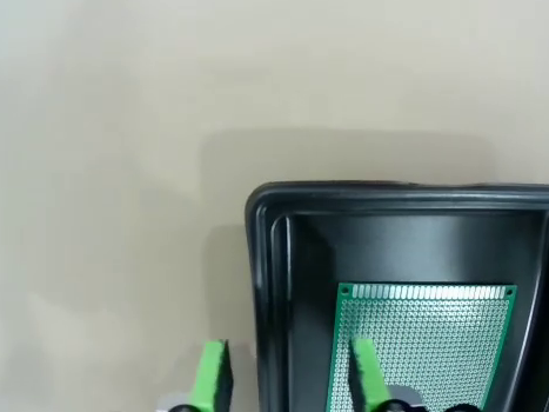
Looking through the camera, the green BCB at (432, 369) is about 6.7 inches away.
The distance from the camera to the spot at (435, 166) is 6.0 inches.
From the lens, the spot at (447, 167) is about 6.0 inches away.
